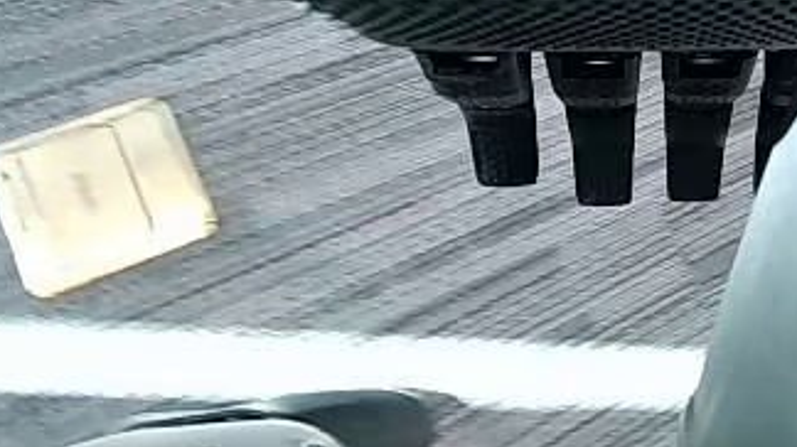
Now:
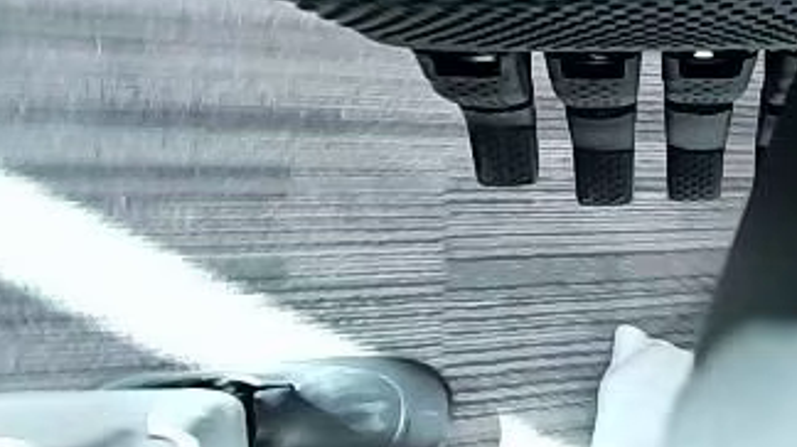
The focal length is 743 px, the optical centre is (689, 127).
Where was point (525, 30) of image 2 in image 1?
on the gripper
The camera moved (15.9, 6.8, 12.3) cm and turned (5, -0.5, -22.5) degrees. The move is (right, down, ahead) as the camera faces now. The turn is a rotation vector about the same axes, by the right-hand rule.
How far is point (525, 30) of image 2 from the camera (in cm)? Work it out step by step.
Same point in image 1: it moves with the camera, so can't triangulate
Depth ≈ 9.3 cm
